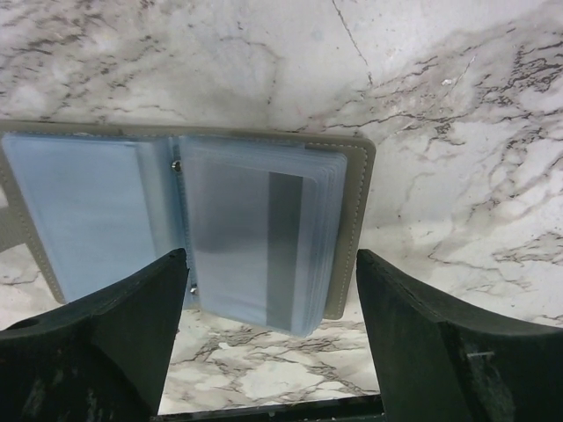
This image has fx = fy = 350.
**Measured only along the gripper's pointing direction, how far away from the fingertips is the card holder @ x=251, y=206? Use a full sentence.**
The forward offset of the card holder @ x=251, y=206 from the gripper's fingertips along the approach axis is 1.2 centimetres.

